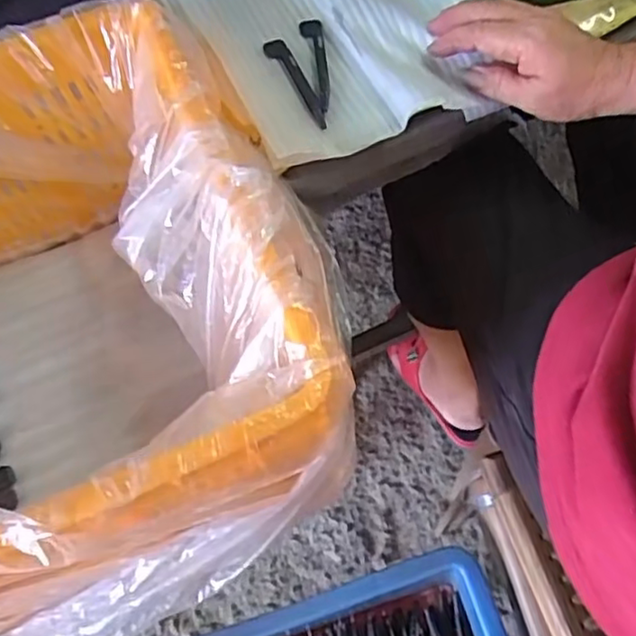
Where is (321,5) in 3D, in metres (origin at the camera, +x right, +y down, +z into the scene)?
(0.002, -0.234, 0.469)

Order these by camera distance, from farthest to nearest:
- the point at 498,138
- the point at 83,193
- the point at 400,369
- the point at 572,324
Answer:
1. the point at 400,369
2. the point at 83,193
3. the point at 498,138
4. the point at 572,324

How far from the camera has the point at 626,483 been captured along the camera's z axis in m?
0.298

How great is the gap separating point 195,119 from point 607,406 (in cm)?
29.1

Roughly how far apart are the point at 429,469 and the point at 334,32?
58.7 centimetres

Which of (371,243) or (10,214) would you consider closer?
(10,214)

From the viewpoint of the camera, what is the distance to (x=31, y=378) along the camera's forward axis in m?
0.554

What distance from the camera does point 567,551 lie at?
1.258 ft

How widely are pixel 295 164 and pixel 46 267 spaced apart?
12.10 inches

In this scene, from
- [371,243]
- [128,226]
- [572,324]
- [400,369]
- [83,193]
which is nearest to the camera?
[572,324]

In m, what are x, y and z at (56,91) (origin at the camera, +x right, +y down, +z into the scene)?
(-0.195, -0.169, 0.475)

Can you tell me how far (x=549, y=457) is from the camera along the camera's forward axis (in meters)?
0.376

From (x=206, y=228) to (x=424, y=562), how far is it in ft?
0.897

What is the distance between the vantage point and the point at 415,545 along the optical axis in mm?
833

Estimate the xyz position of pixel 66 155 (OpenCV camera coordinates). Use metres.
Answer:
(-0.209, -0.136, 0.534)

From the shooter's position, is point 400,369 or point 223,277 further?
point 400,369

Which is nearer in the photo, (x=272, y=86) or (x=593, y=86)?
(x=593, y=86)

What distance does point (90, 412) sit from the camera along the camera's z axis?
53.7 centimetres

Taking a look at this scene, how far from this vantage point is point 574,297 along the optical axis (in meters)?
0.378

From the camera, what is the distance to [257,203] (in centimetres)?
37.4

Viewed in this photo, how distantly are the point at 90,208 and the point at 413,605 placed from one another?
0.442 metres

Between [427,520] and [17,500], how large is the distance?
504 mm

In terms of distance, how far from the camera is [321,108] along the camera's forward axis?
17.09 inches
